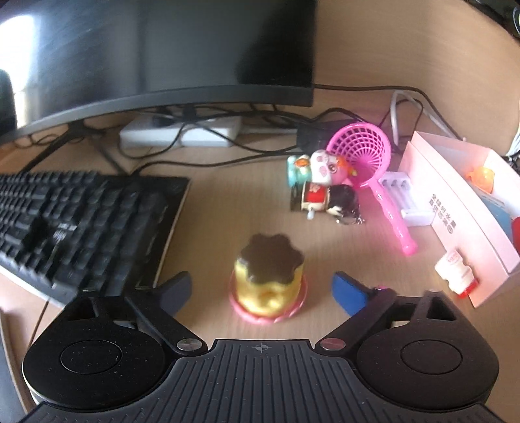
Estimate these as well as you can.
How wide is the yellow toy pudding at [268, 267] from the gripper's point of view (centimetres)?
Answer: approximately 4.0cm
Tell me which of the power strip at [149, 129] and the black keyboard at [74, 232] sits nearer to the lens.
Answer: the black keyboard
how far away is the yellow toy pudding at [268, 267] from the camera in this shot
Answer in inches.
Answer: approximately 5.3in
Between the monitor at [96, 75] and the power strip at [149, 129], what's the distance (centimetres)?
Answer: approximately 12.5cm
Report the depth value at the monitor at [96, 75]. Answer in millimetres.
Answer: approximately 191mm
